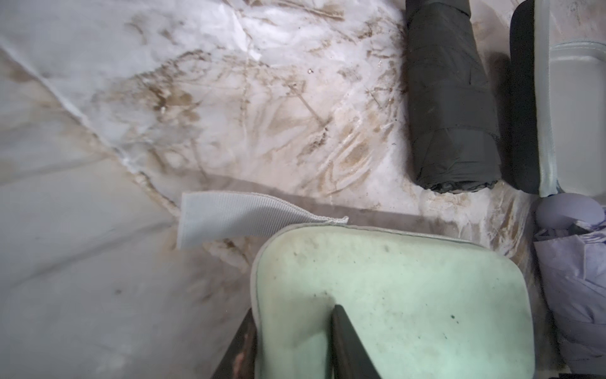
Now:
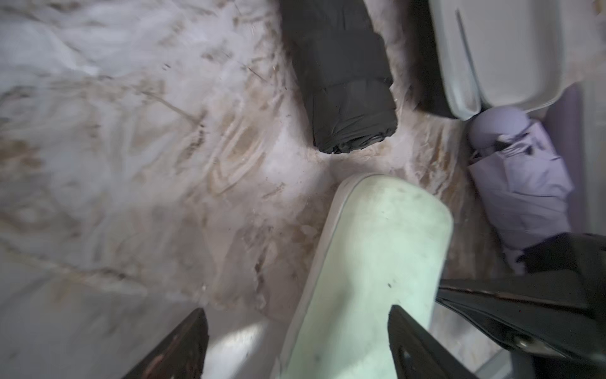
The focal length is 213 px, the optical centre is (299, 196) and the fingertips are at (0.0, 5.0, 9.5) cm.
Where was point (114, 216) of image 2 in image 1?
[239, 184]
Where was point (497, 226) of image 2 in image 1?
[557, 311]
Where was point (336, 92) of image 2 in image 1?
[459, 133]
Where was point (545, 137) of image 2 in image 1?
out of view
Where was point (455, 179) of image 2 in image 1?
[520, 251]
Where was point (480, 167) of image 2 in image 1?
[551, 246]
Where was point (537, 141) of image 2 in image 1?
out of view
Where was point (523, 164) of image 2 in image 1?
[602, 254]
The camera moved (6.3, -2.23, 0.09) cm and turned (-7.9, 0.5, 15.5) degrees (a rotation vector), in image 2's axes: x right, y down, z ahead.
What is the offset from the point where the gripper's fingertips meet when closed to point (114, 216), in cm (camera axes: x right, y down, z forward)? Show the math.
Same point in image 1: (239, 184)
Lens distortion: small
With the camera's turn undone = (239, 184) rotated by (7.9, -0.5, -15.5) degrees = (231, 172)
Shift in x = 231 - 114 = 117 px
Pixels from centre = 231 - 299 = -68 px
Depth = (focal length * move right - pixels from centre * move ahead) / shift = (213 * 6.3 - (-68) * 0.09) / 117 = (1341.9 - (-6.12)) / 117 = 1348.02 / 117 = 11.5 cm
Right of the camera = (x - centre x) * depth / focal length = (114 - 299) * 11.5 / 213 = -10.0 cm
Down from the camera = (y - centre y) * depth / focal length = (216 - 196) * 11.5 / 213 = 1.1 cm
From the fingertips = (right, down, depth) - fingertips = (-10.0, 1.1, 11.5) - (0.0, 5.0, 9.5) = (-10.0, -3.9, 2.0) cm
Would the fingertips close on that exact spot? no
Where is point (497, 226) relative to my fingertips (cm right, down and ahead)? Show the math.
Same point in image 1: (557, 311)
Lens distortion: small
With the camera's turn undone = (557, 311) rotated by (7.9, -0.5, -15.5) degrees = (559, 208)
Shift in x = 559 - 497 = 62 px
Pixels from centre = 559 - 299 = 260 px
Depth = (focal length * move right - pixels from centre * move ahead) / shift = (213 * 6.3 - 260 * 0.09) / 62 = (1341.9 - 23.4) / 62 = 1318.5 / 62 = 21.3 cm
Right of the camera: about 19.9 cm
Down from the camera: about 2.8 cm
From the fingertips = (right, down, depth) - fingertips = (19.9, 2.8, 21.3) - (0.0, 5.0, 9.5) = (19.9, -2.2, 11.8) cm
Would the fingertips close on that exact spot? no
